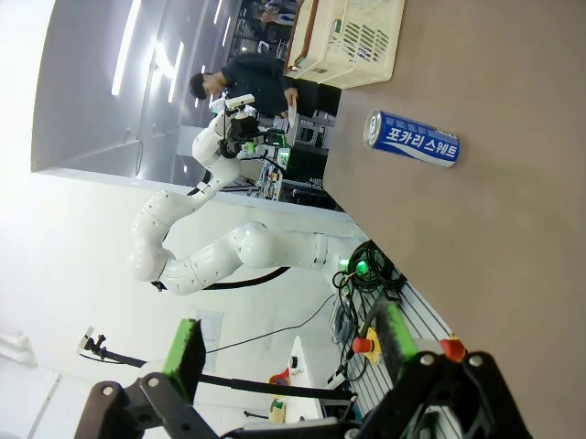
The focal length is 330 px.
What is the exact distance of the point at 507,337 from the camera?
0.947ft

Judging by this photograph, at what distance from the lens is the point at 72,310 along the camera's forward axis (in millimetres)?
1879

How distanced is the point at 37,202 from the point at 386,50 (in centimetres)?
208.7

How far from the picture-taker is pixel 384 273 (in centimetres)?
86.4

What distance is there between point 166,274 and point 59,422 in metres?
1.994

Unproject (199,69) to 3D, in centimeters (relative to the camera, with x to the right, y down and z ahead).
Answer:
(-160.9, -269.3, 509.7)

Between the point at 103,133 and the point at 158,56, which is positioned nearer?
the point at 103,133

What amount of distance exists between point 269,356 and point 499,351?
2.029 meters

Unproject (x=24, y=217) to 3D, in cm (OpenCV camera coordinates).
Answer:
(-175.0, -5.3, 164.6)

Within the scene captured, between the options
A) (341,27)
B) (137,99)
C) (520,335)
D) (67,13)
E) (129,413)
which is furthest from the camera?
(137,99)

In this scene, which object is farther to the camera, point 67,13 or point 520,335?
point 67,13

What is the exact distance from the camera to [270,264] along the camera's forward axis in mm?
935

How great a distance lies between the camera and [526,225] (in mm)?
290

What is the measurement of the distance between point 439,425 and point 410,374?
0.581 meters

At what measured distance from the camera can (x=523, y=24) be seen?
0.284 meters

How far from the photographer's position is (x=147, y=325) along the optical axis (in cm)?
197.1

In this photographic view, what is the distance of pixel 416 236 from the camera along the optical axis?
1.681ft

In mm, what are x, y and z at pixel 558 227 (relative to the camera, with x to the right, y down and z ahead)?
(259, 2, 246)

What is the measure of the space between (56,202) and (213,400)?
5.946 ft

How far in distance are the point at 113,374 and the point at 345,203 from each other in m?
2.272

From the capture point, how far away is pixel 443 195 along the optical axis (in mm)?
454

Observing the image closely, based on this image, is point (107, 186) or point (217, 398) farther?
point (217, 398)

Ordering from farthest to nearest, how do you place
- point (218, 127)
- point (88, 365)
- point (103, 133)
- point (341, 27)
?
point (103, 133), point (88, 365), point (218, 127), point (341, 27)
